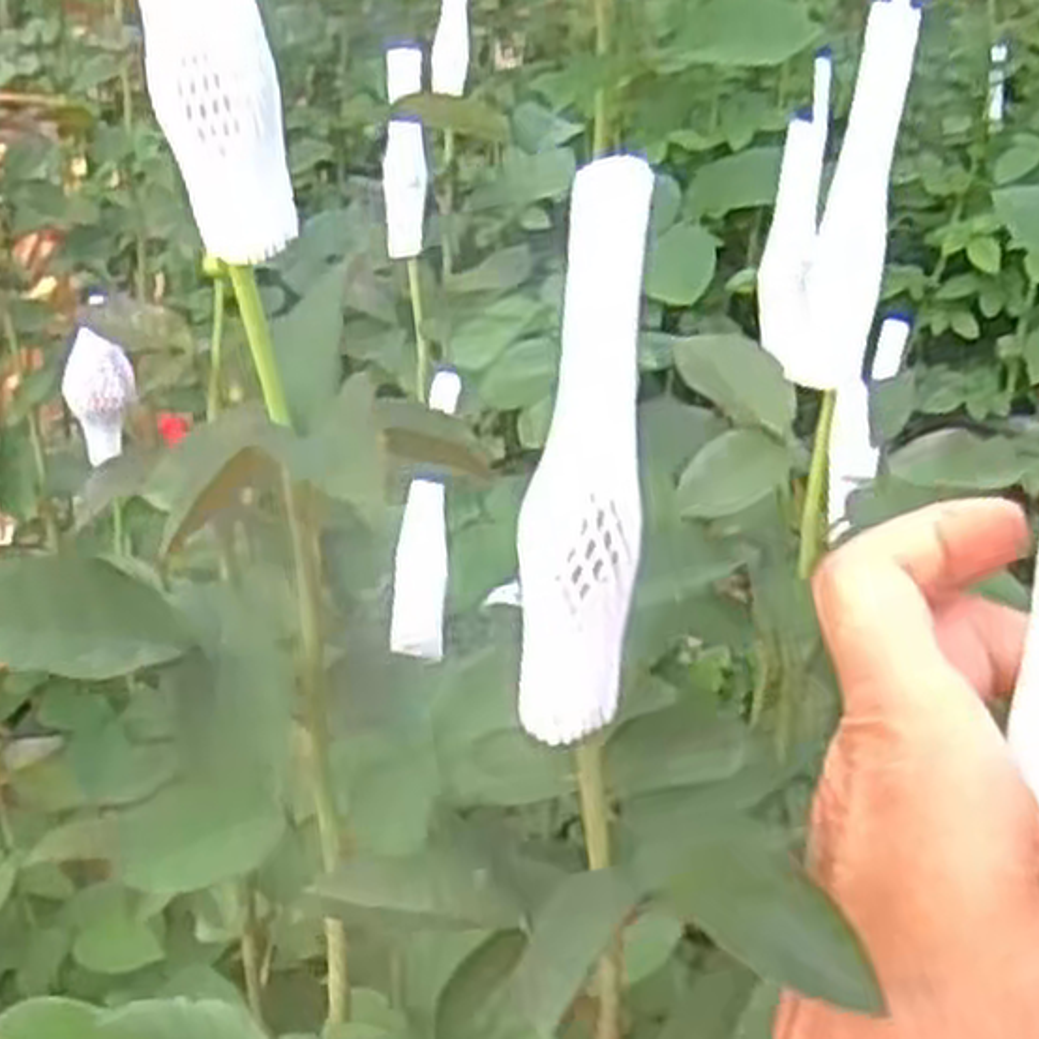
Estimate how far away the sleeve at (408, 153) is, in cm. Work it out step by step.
Opposite edges: (406, 45), (404, 259)
Real size ≈ 10.2 cm
Size in pixels = √((406 − 404)² + (259 − 45)²) = 214 px
Focal length ≈ 1470 px
Distance = focal length × real size ÷ size in pixels = 1470 × 10.2 ÷ 214 = 70.1 cm
